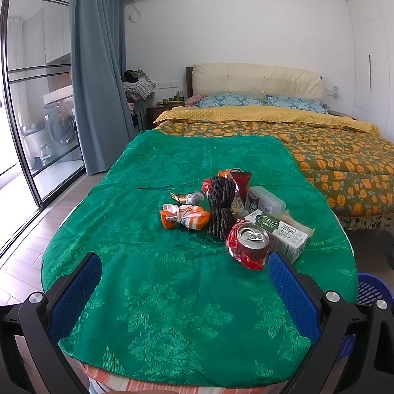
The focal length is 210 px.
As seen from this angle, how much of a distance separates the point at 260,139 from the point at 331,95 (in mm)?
2213

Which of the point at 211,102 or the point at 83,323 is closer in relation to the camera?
the point at 83,323

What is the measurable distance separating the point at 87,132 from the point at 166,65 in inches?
54.34

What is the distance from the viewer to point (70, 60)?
47.22 inches

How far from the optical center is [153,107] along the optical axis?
7.753 ft

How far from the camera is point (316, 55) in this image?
1.786 metres

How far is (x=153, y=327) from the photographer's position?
0.223 metres

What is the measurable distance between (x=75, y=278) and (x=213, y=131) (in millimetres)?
1042

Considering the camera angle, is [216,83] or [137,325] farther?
[216,83]

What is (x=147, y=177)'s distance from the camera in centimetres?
60.7

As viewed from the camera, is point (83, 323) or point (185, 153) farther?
point (185, 153)

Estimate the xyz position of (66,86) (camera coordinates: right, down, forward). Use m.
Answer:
(-1.546, -1.354, 1.831)

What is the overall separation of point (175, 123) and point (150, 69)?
5.393 feet

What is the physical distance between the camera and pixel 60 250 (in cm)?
33.6

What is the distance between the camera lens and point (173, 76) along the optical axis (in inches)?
88.91

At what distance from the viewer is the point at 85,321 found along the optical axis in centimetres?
21.8

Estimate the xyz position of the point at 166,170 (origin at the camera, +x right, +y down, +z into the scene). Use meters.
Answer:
(-0.096, -0.085, 0.645)
